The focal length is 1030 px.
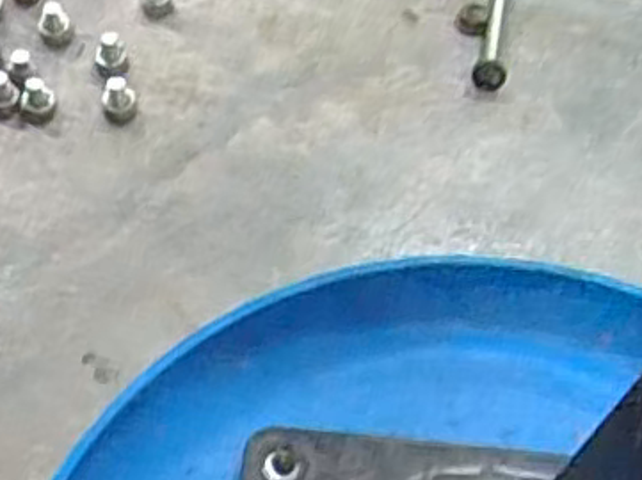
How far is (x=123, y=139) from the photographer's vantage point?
0.421 meters

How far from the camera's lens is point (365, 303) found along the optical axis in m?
0.359

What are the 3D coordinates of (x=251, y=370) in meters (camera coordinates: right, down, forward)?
(-0.024, 0.045, 0.349)

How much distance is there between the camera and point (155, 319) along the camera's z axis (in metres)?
0.377

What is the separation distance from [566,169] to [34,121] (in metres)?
0.218

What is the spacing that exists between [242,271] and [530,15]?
18.7 cm

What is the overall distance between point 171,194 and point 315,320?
0.089 meters

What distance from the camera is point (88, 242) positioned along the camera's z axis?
389mm

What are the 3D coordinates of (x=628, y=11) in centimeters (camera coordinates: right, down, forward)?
(13.7, -10.2, 47.5)

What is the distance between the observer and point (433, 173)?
422 millimetres

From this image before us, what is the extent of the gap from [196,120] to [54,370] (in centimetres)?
12.4

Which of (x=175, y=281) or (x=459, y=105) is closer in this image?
(x=175, y=281)

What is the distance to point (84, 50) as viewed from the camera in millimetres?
441

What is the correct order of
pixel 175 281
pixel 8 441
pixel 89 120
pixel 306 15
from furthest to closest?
pixel 306 15
pixel 89 120
pixel 175 281
pixel 8 441

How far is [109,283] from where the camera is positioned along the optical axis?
1.250 feet

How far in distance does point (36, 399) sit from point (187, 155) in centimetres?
11.9

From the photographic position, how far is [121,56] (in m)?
0.435

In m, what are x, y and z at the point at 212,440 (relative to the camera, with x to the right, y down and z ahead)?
(-0.036, 0.067, 0.340)

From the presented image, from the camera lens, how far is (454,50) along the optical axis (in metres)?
0.458

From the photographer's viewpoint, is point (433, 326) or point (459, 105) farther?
point (459, 105)

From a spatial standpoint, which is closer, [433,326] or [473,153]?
[433,326]

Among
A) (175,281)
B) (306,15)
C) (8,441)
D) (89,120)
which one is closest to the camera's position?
(8,441)

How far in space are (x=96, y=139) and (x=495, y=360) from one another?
182 millimetres
